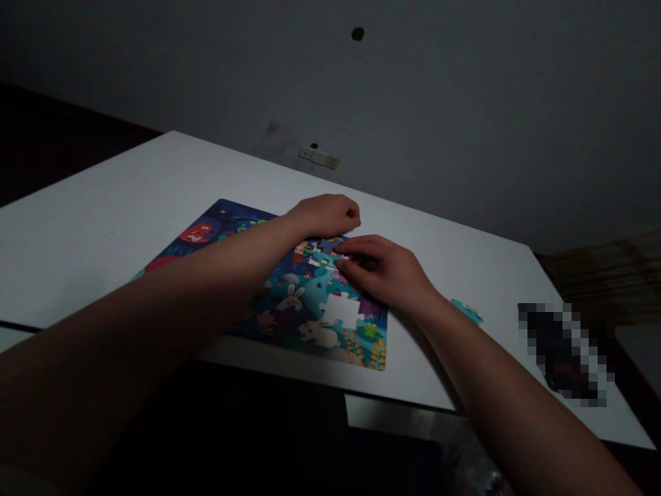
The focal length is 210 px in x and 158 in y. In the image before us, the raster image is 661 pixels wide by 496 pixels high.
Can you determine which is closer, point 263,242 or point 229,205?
point 263,242

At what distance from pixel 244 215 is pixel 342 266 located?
0.603 feet

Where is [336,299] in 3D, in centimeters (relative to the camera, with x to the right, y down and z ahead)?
(0.7, 9.1, 28.9)

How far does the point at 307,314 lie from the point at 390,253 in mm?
142

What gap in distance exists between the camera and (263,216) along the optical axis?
1.102 ft

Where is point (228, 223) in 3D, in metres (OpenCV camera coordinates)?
(-0.151, -0.047, 0.301)

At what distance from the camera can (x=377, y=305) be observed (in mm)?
306

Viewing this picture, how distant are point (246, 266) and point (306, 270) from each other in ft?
0.347

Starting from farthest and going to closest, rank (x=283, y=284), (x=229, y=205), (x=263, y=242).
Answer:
(x=229, y=205)
(x=283, y=284)
(x=263, y=242)

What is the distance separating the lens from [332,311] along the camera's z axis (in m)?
0.276

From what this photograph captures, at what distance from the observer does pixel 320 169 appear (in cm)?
128.3

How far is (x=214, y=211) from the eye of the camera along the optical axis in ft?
1.009

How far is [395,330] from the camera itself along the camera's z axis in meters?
0.294

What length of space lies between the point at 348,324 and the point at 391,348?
6.5 centimetres

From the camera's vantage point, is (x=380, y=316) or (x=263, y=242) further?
(x=380, y=316)

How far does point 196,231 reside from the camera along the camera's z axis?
275 mm

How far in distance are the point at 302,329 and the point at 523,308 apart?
1.529ft

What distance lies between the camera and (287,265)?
293 millimetres

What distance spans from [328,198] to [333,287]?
0.574 ft

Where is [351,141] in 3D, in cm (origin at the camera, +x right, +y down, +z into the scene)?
(11.4, -76.6, 116.4)

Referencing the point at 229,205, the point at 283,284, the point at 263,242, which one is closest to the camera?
the point at 263,242

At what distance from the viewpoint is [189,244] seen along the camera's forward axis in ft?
0.858
